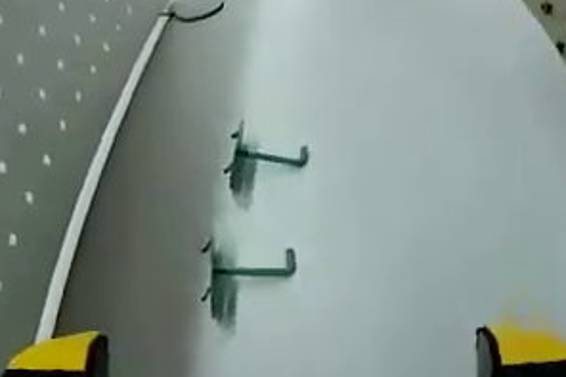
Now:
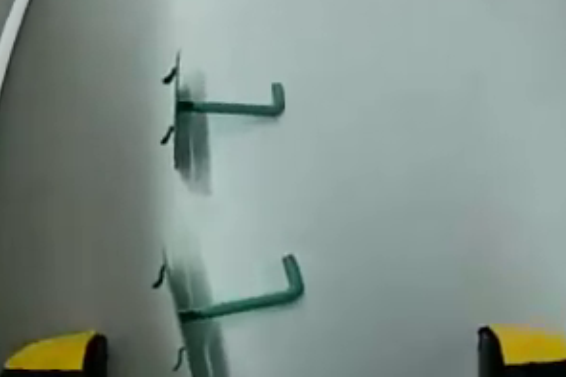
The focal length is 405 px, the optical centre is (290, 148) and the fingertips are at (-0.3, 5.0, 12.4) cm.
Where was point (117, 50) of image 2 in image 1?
[202, 118]
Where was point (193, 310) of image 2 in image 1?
[223, 268]
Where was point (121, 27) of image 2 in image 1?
[207, 102]
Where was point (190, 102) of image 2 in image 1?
[246, 151]
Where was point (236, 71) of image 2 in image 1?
[280, 136]
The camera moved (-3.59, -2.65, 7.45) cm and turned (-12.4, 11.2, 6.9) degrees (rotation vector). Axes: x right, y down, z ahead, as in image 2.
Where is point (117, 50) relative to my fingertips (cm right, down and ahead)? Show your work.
Match in image 1: (202, 118)
Lens distortion: too large to triangulate
Depth by eye ≈ 17.3 cm
Right of the camera ≈ -8.0 cm
Down from the camera ≈ -4.5 cm
Offset = (right, down, depth) − fingertips = (-8.0, -4.5, 17.3) − (-0.3, 5.0, 12.4) = (-7.7, -9.5, 4.9) cm
If I closed now, would that point be between the fingertips? no
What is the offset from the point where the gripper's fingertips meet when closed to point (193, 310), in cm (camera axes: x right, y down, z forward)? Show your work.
Match in image 1: (223, 268)
Lens distortion: large, but it mostly cancels out here
Corrected for the turn = (223, 268) rotated by (12.4, -11.2, -6.9) degrees = (153, 192)
Shift in y = 192 − 310 = -118 px
Pixels from centre = 192 − 148 = 44 px
Depth = (focal length × move down − pixels from centre × move ahead) ÷ shift = (405 × (-2.65) − 44 × 7.45) ÷ (-118) = (-1073.25 − 327.8) ÷ (-118) = -1401.05 ÷ (-118) = 11.9 cm
Right of the camera ≈ -3.1 cm
Down from the camera ≈ 5.2 cm
Offset = (right, down, depth) − fingertips = (-3.1, 5.2, 11.9) − (-0.3, 5.0, 12.4) = (-2.8, 0.2, -0.5) cm
If I closed now, would that point be between the fingertips? maybe
